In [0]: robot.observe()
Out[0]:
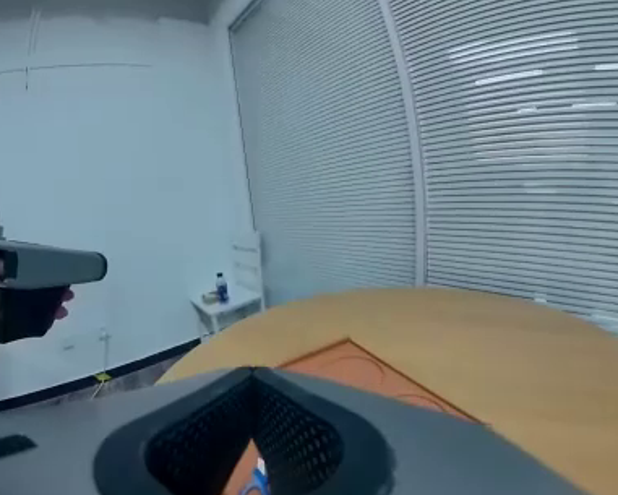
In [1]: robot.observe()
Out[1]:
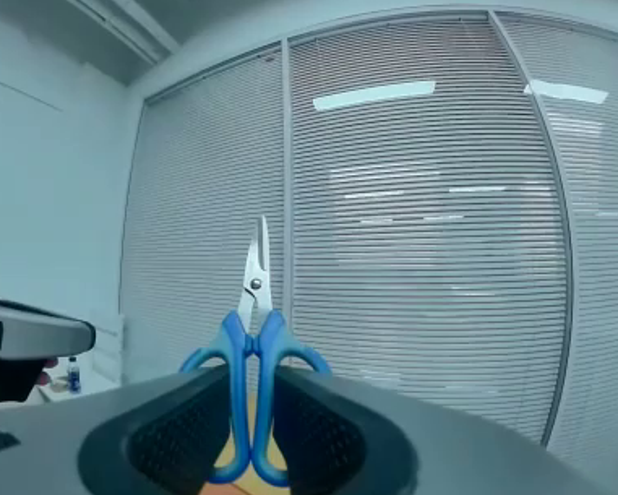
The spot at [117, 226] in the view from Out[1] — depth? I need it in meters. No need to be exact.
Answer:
1.3
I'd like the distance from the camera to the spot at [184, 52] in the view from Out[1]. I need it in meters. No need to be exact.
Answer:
1.4
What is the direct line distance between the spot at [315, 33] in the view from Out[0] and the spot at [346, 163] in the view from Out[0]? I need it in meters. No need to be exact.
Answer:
0.7
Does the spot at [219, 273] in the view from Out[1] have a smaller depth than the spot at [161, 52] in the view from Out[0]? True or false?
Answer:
true
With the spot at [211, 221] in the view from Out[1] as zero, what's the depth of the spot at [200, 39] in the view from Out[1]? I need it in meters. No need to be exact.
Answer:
0.2
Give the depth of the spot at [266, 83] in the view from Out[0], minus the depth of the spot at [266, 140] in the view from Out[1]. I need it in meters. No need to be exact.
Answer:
0.2
